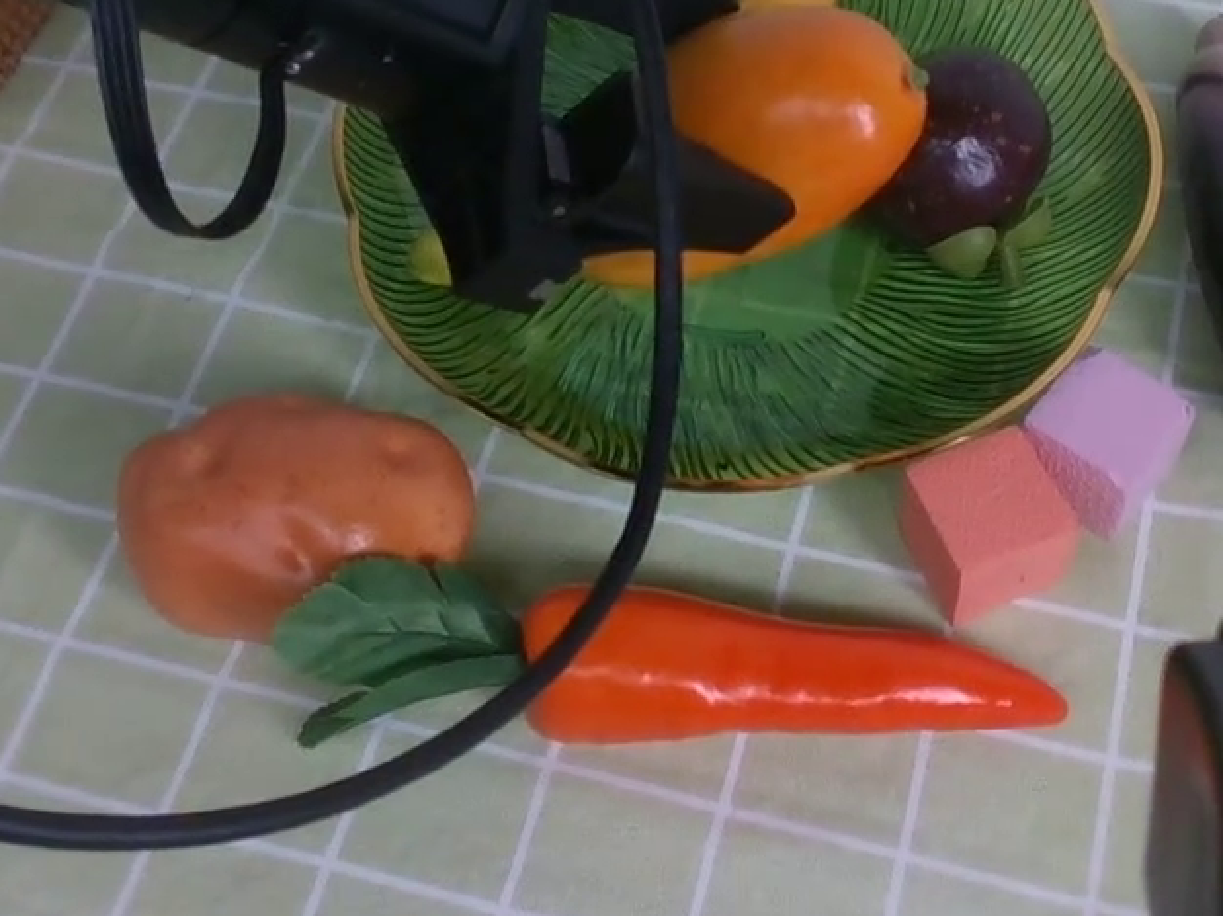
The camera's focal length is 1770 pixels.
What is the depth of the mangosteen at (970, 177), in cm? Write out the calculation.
Actual size: about 6.3 cm
Edge pixels: (939, 264), (1013, 64)
Apparent size = sqrt((1013 - 939)^2 + (264 - 64)^2) = 213 px
Depth = focal length * actual size / apparent size = 1770 * 6.3 / 213 = 52.4 cm
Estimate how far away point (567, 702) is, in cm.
45.6
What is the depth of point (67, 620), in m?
0.507
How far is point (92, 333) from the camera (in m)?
0.560
